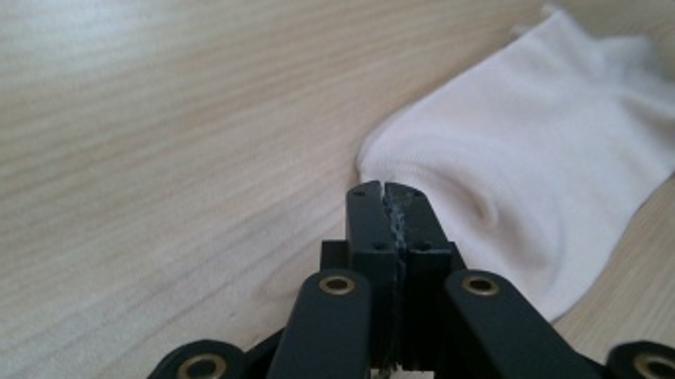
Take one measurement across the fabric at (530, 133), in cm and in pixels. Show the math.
Real span: about 8.6 cm
Edge pixels: (465, 73), (626, 222)
Span in the image = sqrt((626 - 465)^2 + (222 - 73)^2) = 219 px
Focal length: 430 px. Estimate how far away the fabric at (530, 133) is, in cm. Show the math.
Depth = focal length * real span / span in the image = 430 * 8.6 / 219 = 16.9 cm
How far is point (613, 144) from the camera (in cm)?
18.2
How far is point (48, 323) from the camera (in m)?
0.088
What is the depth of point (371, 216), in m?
0.090
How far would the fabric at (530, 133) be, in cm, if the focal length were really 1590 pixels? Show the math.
Depth = focal length * real span / span in the image = 1590 * 8.6 / 219 = 62.4 cm
